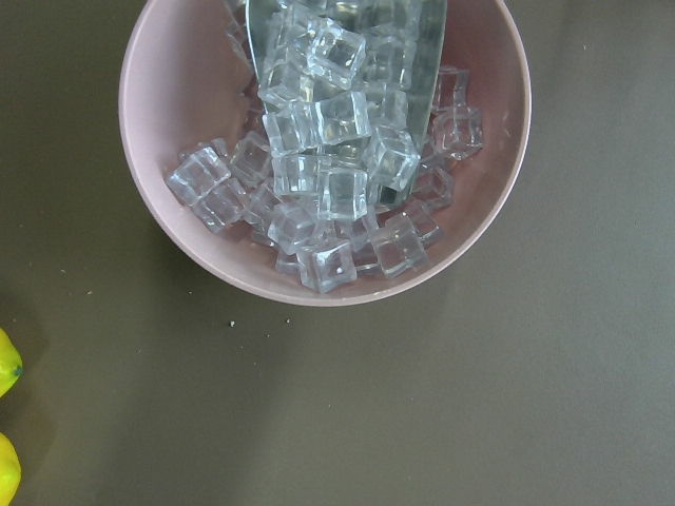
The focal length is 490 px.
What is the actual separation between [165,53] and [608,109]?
0.282 meters

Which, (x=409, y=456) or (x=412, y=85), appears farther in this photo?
(x=409, y=456)

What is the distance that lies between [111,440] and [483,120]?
0.309 metres

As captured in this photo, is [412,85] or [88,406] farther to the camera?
[88,406]

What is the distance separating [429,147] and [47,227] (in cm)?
25.8

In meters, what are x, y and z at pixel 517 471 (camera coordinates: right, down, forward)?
(0.116, 0.143, 0.316)

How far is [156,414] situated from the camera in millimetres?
322

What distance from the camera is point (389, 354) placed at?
322 millimetres

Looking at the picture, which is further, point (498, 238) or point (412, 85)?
point (498, 238)

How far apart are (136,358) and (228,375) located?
0.205ft

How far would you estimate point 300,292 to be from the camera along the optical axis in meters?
0.244

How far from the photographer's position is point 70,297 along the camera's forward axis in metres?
0.327

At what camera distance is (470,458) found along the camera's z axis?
318 millimetres

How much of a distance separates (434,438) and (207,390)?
0.152 meters

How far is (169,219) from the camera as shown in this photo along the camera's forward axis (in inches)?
9.38

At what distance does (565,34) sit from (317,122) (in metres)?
0.206

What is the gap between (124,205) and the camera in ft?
1.083

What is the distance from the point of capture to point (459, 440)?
0.318 metres

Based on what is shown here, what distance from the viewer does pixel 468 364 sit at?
12.63 inches

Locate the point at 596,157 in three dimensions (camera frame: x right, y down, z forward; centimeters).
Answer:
(17.2, -6.3, 32.6)

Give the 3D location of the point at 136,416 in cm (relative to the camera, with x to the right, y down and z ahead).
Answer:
(-13.4, 11.0, 32.3)
